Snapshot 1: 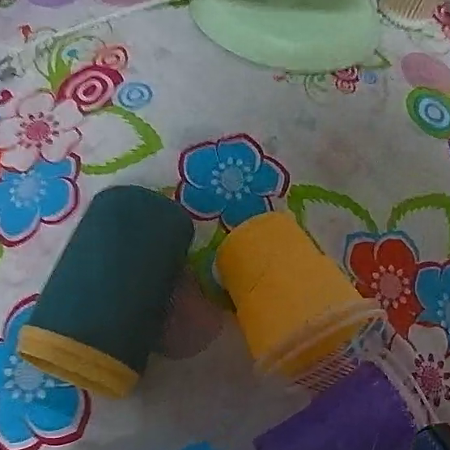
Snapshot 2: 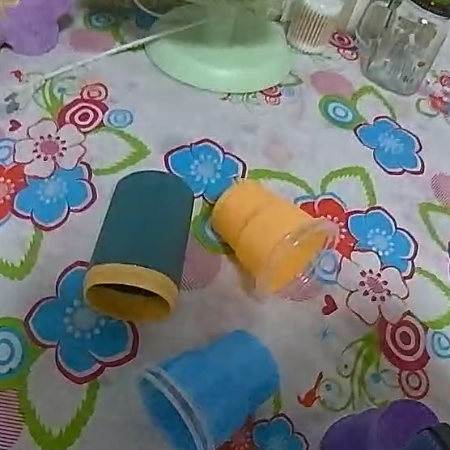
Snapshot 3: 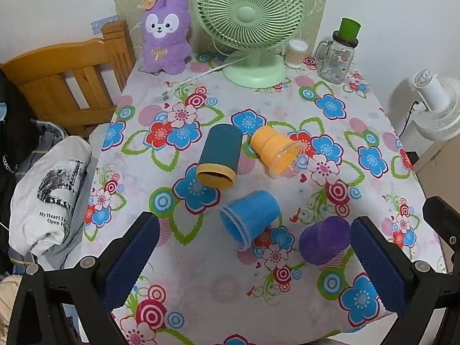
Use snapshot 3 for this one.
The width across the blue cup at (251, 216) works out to 57mm.
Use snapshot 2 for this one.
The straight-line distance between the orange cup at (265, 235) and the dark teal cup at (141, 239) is 88mm.
